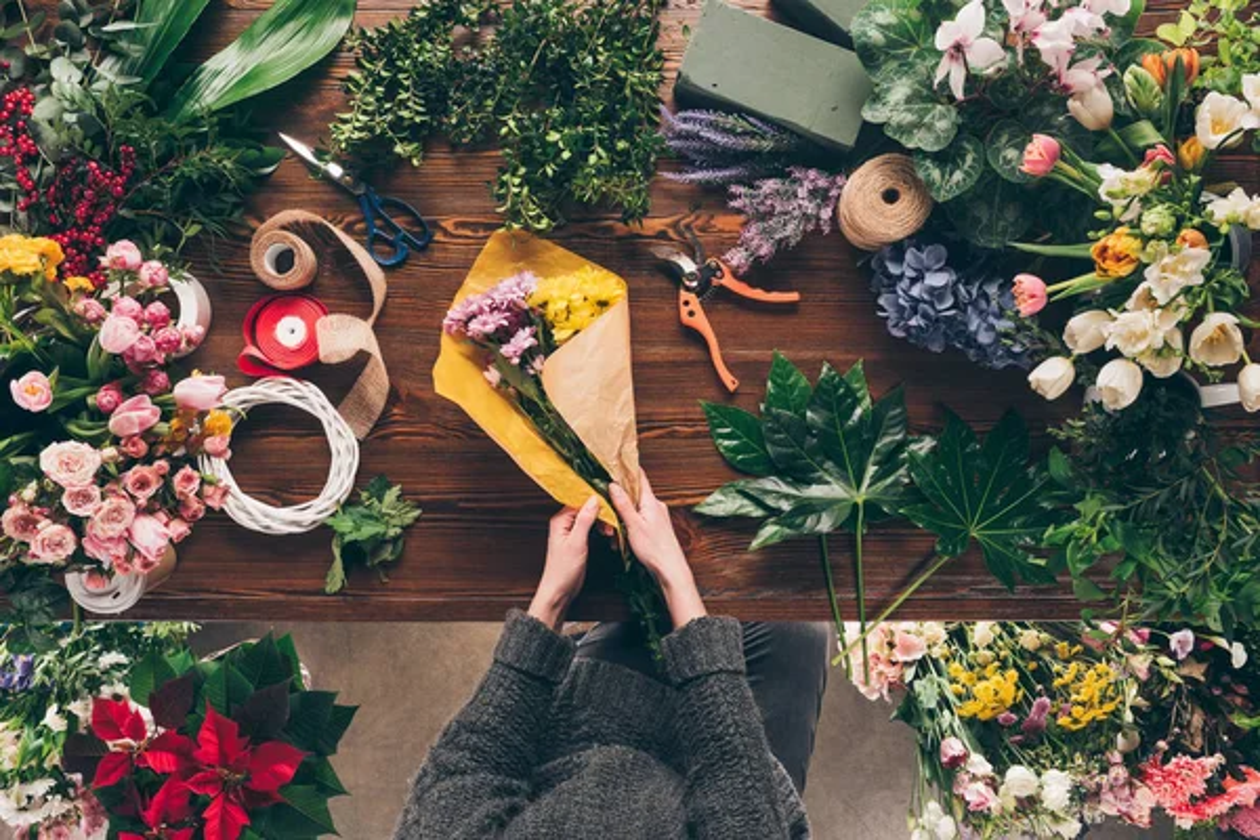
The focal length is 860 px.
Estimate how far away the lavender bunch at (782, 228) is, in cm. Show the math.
Opposite edges: (719, 257), (839, 196)
Real size ≈ 22.8 cm
Size in pixels = √((839 - 719)² + (257 - 196)²) = 135 px
Depth = focal length × real size / size in pixels = 860 × 22.8 / 135 = 145.2 cm
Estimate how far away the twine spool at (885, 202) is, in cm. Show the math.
Opposite edges: (838, 224), (923, 182)
Real size ≈ 15.6 cm
Size in pixels = √((923 - 838)² + (224 - 182)²) = 95 px
Depth = focal length × real size / size in pixels = 860 × 15.6 / 95 = 141.2 cm
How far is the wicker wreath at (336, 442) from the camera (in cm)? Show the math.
Opposite edges: (198, 460), (359, 460)
Real size ≈ 27.4 cm
Size in pixels = 359 - 198 = 161 px
Depth = focal length × real size / size in pixels = 860 × 27.4 / 161 = 146.4 cm
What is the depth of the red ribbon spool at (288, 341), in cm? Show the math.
Opposite edges: (246, 313), (328, 313)
Real size ≈ 14.4 cm
Size in pixels = 328 - 246 = 82 px
Depth = focal length × real size / size in pixels = 860 × 14.4 / 82 = 151.0 cm
